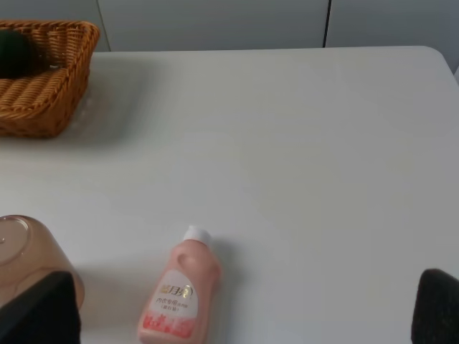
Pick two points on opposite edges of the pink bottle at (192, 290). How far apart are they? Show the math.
Real span ≈ 4.6 cm
Edge pixels: (158, 282), (212, 295)
Apparent span = sqrt((212 - 158)^2 + (295 - 282)^2) = 56 px
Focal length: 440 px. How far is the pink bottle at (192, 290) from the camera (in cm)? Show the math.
Distance = focal length * real span / apparent span = 440 * 4.6 / 56 = 36.1 cm
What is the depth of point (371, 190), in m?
0.469
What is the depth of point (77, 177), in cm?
49.1
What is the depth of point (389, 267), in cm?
40.4
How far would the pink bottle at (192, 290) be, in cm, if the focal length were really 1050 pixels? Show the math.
Distance = focal length * real span / apparent span = 1050 * 4.6 / 56 = 86.2 cm
